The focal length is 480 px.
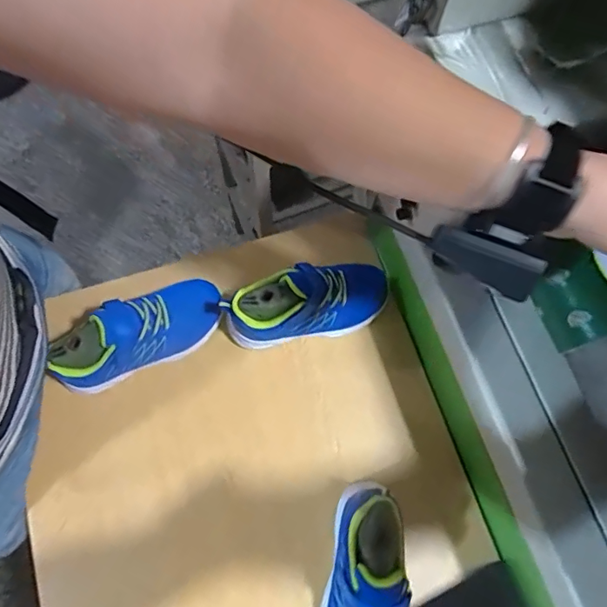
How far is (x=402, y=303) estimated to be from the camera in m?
0.584

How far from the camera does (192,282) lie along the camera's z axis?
566 millimetres

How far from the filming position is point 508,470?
454 mm

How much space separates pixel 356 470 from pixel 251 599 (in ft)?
0.564

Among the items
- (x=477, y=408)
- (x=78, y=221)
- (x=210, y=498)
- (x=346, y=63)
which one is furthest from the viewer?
(x=78, y=221)

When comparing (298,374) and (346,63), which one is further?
(298,374)

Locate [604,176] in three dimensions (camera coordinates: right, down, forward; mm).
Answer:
(172, -73, 276)

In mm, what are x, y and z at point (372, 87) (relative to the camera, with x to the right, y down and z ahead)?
(37, -116, 261)

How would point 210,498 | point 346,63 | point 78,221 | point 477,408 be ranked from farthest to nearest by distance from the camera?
point 78,221
point 210,498
point 477,408
point 346,63

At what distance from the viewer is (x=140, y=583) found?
1.700ft

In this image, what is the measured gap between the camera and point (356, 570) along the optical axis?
44.2 centimetres

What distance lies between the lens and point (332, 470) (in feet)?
1.819

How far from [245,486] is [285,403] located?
0.341 feet

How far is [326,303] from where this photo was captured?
54.1 centimetres

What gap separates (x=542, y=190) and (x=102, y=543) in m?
0.542

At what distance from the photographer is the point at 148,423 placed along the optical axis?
0.558 metres

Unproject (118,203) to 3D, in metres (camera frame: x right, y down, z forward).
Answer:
(-0.564, -0.304, 1.476)

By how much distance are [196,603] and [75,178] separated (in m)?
1.338

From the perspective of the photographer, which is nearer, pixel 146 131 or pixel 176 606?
pixel 176 606

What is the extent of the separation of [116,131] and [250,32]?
1437 millimetres

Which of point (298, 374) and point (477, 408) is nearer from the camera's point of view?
point (477, 408)

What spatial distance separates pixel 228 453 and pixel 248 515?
0.231ft

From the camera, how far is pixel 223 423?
22.38 inches
